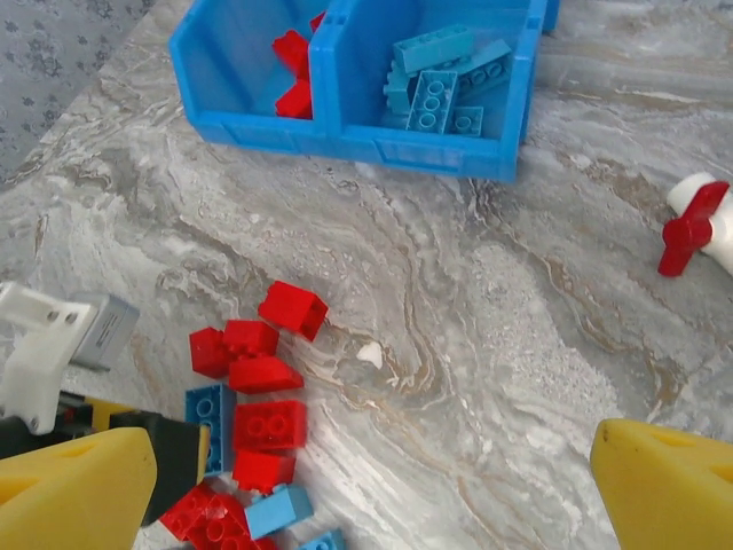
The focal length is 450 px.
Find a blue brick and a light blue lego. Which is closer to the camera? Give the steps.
Blue brick: pixel (447, 45), depth ≈ 38.1 cm
Light blue lego: pixel (273, 512), depth ≈ 28.3 cm
Comparison: 28.3 < 38.1
Answer: light blue lego
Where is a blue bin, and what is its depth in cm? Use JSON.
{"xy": [233, 79], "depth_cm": 45.3}
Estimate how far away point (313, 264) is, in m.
0.390
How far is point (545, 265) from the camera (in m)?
0.340
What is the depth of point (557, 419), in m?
0.295
